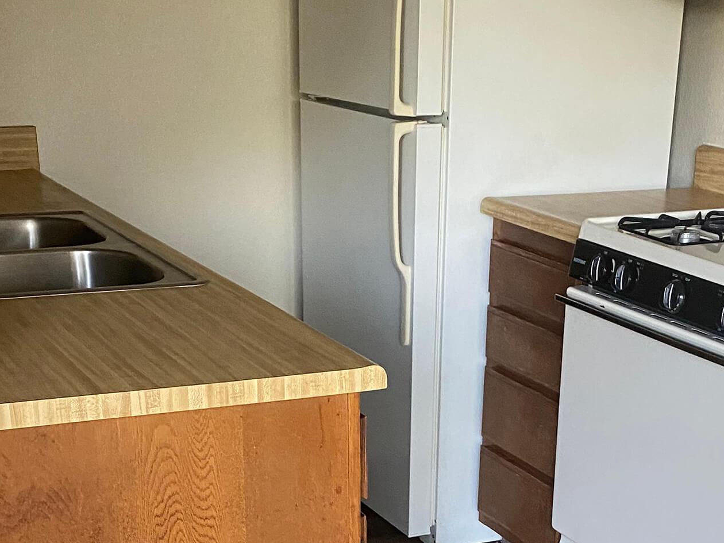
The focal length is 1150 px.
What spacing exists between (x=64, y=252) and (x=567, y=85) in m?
1.27

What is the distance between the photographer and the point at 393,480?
2.96 metres

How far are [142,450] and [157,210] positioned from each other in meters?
1.98

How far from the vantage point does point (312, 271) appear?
11.1 feet

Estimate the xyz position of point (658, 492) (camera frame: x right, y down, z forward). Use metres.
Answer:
(0.57, 0.42, 2.16)

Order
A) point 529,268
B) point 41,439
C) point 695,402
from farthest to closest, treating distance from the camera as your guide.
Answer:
point 529,268, point 695,402, point 41,439

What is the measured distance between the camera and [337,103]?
10.1ft

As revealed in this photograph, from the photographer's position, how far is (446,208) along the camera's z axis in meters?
2.74

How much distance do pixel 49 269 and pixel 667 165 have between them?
1.61 m

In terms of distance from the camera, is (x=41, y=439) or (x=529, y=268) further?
(x=529, y=268)

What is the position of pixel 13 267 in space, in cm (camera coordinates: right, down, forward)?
(-66, -1, 222)

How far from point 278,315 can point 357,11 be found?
1.31 metres

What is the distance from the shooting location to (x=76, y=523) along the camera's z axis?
1478 mm

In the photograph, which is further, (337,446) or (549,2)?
(549,2)

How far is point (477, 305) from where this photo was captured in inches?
112

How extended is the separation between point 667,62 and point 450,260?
75 centimetres

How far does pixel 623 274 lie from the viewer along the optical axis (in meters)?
2.21

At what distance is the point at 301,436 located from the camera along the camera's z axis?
1.54 m

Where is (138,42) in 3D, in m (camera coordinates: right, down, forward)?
(-0.62, -0.64, 3.26)

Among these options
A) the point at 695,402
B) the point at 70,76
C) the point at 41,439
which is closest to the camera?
the point at 41,439

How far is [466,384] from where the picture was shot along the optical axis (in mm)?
2876

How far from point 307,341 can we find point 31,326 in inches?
16.2

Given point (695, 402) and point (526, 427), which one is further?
point (526, 427)
